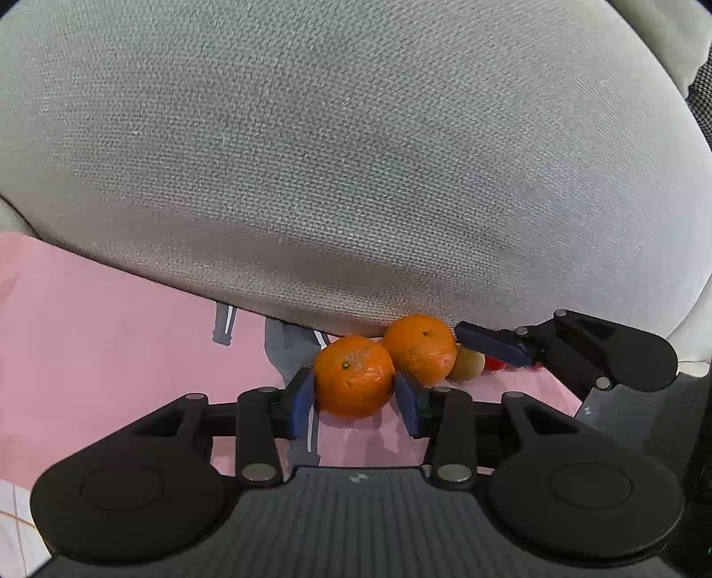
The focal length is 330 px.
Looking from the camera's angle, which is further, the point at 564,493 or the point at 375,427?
the point at 375,427

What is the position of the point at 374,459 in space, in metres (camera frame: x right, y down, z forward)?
(0.007, 0.083, 0.155)

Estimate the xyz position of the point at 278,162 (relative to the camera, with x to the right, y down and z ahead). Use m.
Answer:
(-0.035, -0.058, 0.131)

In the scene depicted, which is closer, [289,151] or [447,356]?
[289,151]

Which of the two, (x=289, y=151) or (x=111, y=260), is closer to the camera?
(x=289, y=151)

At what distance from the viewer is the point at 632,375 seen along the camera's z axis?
11.3 centimetres

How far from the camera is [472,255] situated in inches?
7.02

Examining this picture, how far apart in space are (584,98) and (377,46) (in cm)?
11.5

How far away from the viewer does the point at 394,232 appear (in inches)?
6.40

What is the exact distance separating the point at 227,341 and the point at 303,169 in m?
0.10

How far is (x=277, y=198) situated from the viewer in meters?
0.14

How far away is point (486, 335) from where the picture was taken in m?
0.18

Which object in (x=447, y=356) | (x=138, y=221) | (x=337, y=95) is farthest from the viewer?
(x=447, y=356)

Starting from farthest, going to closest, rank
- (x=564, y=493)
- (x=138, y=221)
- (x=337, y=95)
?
(x=138, y=221) → (x=337, y=95) → (x=564, y=493)

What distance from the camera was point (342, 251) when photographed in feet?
0.55

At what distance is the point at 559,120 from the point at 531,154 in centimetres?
2.6

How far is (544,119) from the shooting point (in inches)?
5.12

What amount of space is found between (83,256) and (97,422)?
0.10 m

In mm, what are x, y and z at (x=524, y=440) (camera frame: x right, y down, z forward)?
(39, 34, 66)

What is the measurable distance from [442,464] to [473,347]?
0.14 meters

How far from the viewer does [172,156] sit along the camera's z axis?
0.12m

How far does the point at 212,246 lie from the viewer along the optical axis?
0.16 metres

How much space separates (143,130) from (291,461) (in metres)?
0.16
